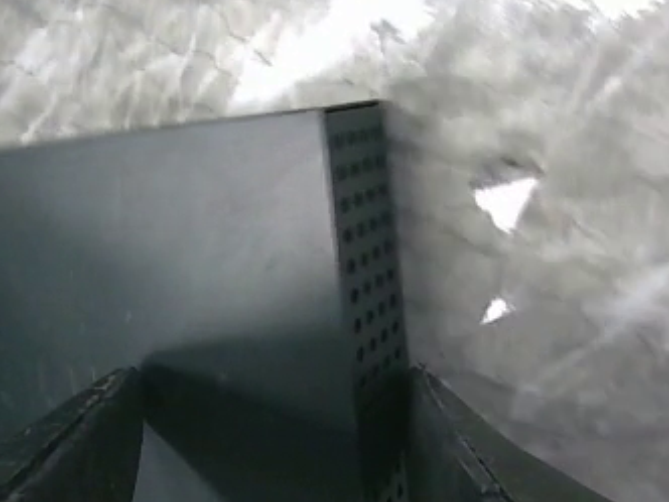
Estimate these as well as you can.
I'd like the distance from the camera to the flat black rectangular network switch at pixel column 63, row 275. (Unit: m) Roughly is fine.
roughly 0.15 m

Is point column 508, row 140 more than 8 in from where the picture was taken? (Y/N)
N

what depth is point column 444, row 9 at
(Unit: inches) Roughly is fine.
roughly 5 in

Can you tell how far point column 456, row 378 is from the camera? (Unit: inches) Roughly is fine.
roughly 6 in

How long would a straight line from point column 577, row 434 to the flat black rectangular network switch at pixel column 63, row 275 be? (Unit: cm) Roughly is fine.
roughly 10 cm

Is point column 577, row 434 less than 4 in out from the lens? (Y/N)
N

